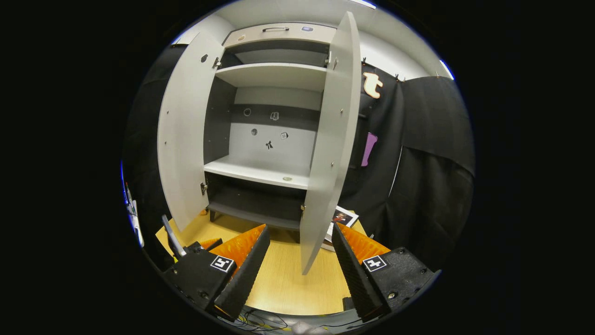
**Distance of pixel (221, 178) from the lens in mm? Tell me briefly.**
Somewhere near 632 millimetres.

**Depth to pixel (221, 157), please. Report lengths in mm. Tell me briefly.**
Estimated at 618 millimetres.

**Which object has the greater depth, pixel (325, 252) or pixel (414, 156)? Answer in a sentence.**
The farther one is pixel (414, 156).

**Distance from camera to pixel (396, 253): does it exceed 50 millimetres? Write 1 for yes and 0 for no.**
1

**From where this photo was taken, how far away is pixel (326, 173) in mm? Answer in a sentence.**
I'd say 269 millimetres.

**Is pixel (277, 149) nearer than 300 millimetres to the camera or not? Write 1 for yes and 0 for no.**
0

